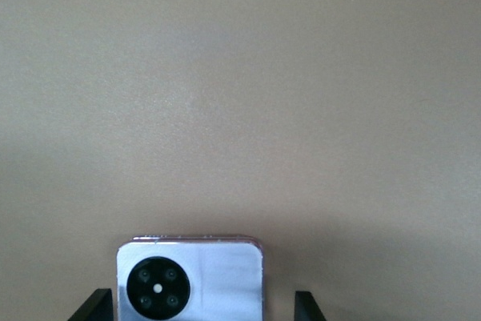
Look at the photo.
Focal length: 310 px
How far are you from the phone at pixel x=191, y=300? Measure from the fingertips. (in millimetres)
That's about 11 mm.

